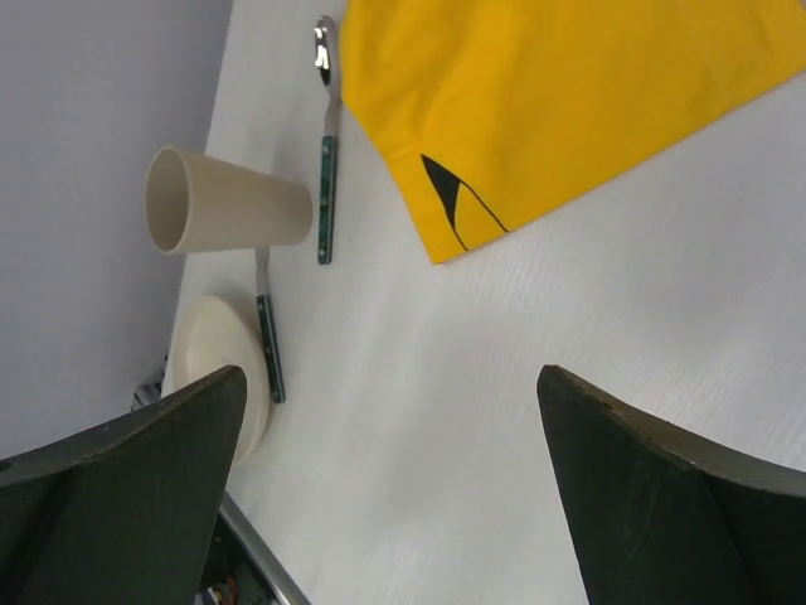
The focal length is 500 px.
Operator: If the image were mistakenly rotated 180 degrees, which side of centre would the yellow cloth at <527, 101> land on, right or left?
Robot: Left.
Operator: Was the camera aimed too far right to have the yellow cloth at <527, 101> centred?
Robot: No.
